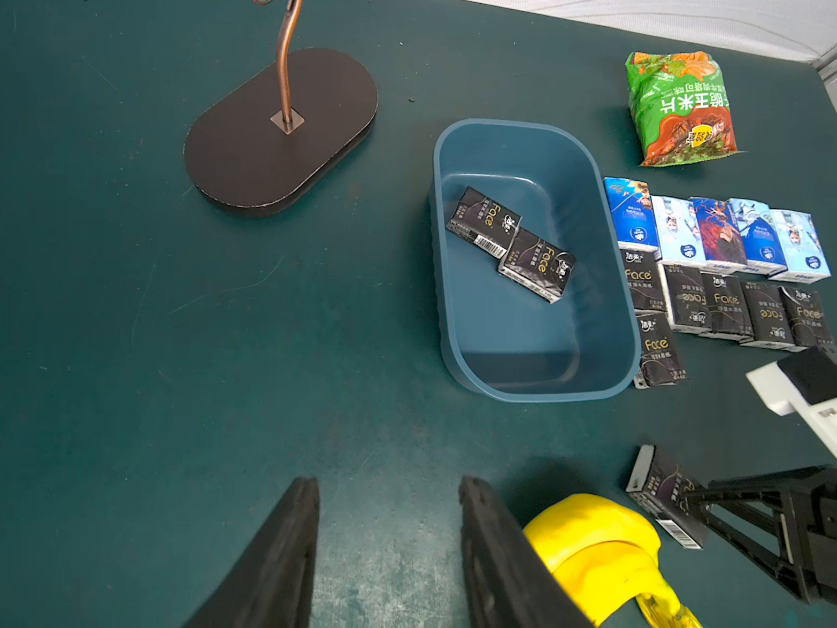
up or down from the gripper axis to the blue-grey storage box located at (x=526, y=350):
down
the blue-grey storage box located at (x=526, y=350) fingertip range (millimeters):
274
